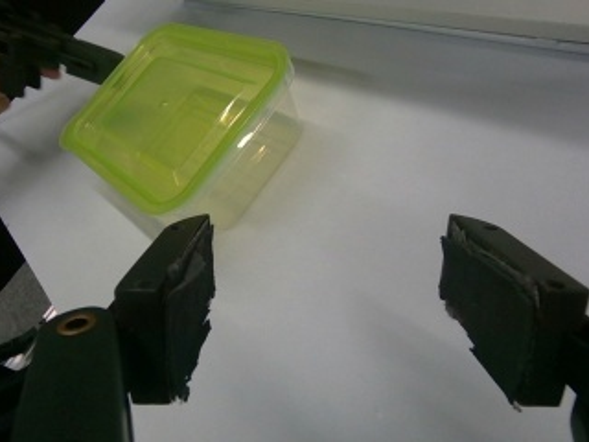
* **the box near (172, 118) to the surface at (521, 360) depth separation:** 15.2 centimeters.
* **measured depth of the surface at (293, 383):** 17.5 centimeters.
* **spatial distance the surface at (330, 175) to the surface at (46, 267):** 22.3 centimeters.
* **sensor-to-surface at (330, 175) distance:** 21.7 centimeters.
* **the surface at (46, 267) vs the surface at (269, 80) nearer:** The surface at (269, 80).
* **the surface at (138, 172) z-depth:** 21.1 centimeters.
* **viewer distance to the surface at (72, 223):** 30.3 centimeters.
